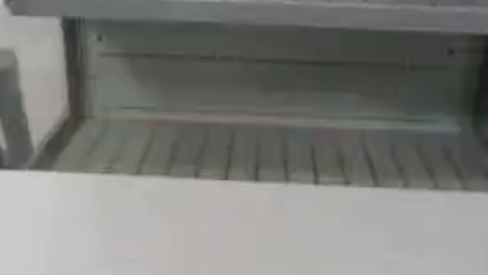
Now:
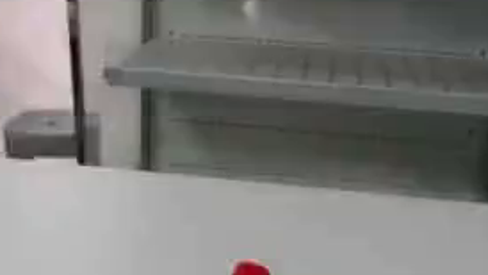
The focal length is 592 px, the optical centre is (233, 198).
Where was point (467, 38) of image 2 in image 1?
out of view
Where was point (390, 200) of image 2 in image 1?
[448, 205]
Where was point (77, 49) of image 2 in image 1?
out of view
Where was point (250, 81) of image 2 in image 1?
[194, 3]
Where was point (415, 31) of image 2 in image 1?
out of view
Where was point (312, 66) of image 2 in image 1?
out of view
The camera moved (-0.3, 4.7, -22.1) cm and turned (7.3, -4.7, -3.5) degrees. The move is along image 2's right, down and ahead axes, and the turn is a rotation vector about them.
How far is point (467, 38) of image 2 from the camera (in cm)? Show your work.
Match in image 1: out of view, so can't triangulate
Depth ≈ 142.1 cm
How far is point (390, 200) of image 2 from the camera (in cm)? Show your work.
Match in image 1: (448, 205)
Lens distortion: small
Without the rotation = (448, 205) rotated by (-7.3, 4.7, 3.5) degrees = (504, 298)
Parallax in x = 504 - 390 = 114 px
Pixels from centre = 504 - 233 = 271 px
Depth = (focal length · move right - pixels from centre · move ahead) / parallax = (592 · (-0.3) - 271 · (-22.1)) / 114 = (-177.6 - (-5989.1)) / 114 = 5811.5 / 114 = 51.0 cm
